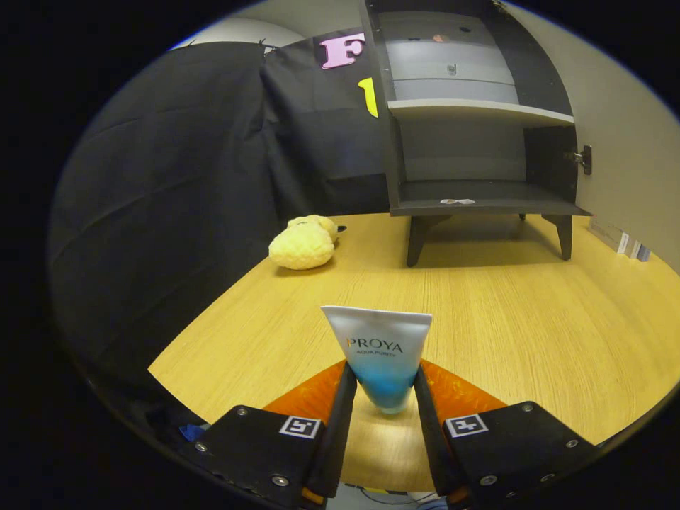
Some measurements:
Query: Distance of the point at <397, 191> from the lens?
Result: 353 mm
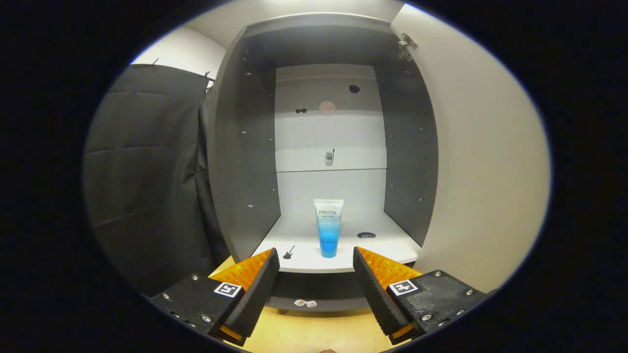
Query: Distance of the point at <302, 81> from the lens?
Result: 457 mm
